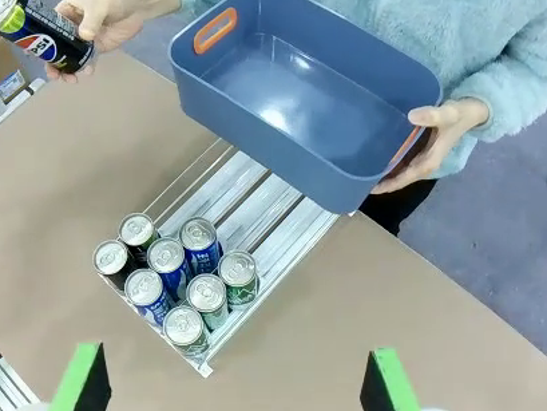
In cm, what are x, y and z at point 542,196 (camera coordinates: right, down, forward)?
(119.5, -5.0, 191.1)

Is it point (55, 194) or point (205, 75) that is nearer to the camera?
point (205, 75)

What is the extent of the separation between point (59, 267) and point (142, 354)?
0.711ft

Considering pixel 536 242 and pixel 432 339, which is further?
pixel 536 242

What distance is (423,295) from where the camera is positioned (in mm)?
764

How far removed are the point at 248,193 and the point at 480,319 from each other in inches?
17.99

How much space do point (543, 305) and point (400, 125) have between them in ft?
4.994

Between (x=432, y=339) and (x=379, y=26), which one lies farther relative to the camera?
(x=432, y=339)

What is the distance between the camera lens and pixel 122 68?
96.8 centimetres

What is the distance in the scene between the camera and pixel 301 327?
2.414 feet

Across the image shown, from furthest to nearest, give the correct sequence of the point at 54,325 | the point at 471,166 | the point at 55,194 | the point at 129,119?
1. the point at 471,166
2. the point at 129,119
3. the point at 55,194
4. the point at 54,325

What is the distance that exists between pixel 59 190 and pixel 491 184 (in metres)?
1.726

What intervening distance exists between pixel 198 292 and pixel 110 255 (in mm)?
144

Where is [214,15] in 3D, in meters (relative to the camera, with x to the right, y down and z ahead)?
(-0.069, -0.236, 0.563)

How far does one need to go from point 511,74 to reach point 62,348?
0.785m

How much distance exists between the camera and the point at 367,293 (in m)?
0.763

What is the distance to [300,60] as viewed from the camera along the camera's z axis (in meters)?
0.643

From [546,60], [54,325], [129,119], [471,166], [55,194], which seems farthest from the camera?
[471,166]

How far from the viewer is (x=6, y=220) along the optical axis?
2.642ft

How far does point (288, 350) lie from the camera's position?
72.0 cm

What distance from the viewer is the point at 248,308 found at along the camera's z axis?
742 mm

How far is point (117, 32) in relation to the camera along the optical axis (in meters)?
0.548

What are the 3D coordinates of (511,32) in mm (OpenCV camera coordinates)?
(310, -222, 543)
